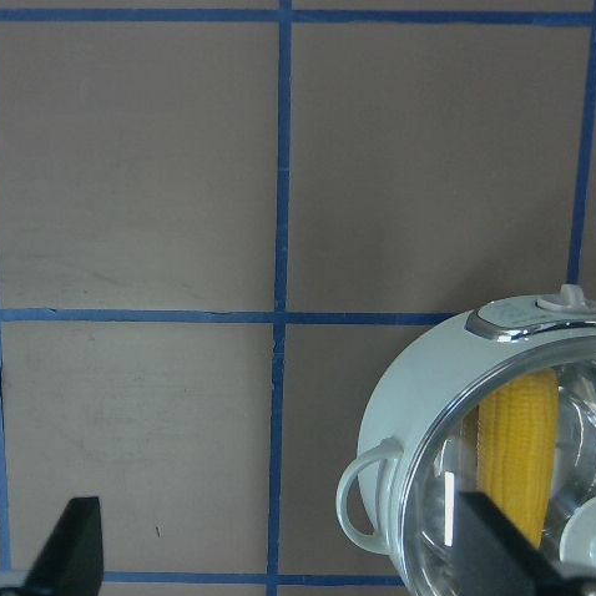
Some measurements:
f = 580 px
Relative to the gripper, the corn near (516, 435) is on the right.
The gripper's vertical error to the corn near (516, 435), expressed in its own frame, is 2.4 inches down.
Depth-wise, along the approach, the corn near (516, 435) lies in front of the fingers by 9.1 inches.
